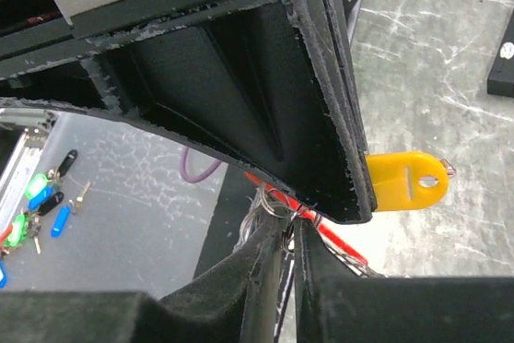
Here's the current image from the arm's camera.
**Question:** In the robot's view, is the yellow key narrower than 40 millimeters?
**Answer:** yes

**Question:** To place the yellow key at the horizontal centre of the image, should we move it left or right?
**Answer:** left

